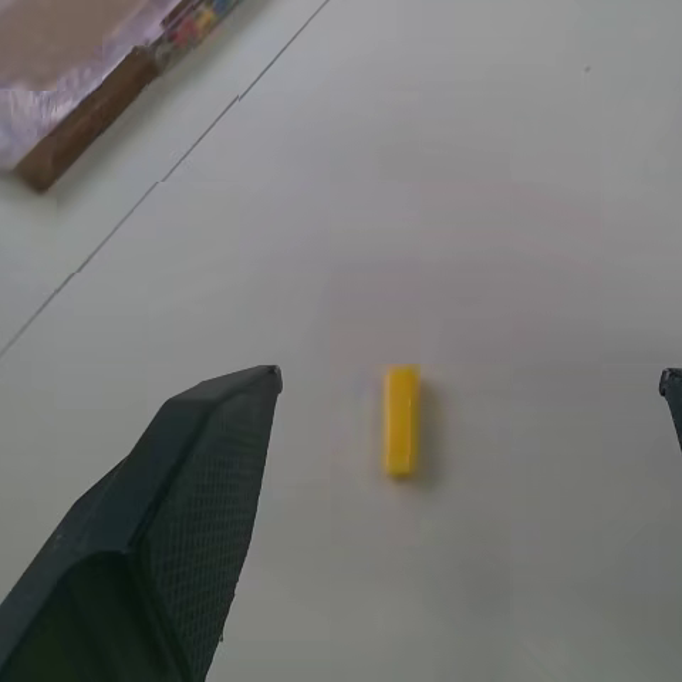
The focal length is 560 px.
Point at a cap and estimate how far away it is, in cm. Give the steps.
Location: (402, 418)
Opposite edges: (401, 365), (401, 478)
Apparent size = 478 − 365 = 113 px
True size ≈ 3.5 cm
Distance = focal length × true size / apparent size = 560 × 3.5 / 113 = 17.3 cm
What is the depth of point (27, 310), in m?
0.224
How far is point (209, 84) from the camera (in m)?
0.268
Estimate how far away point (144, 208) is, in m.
0.239
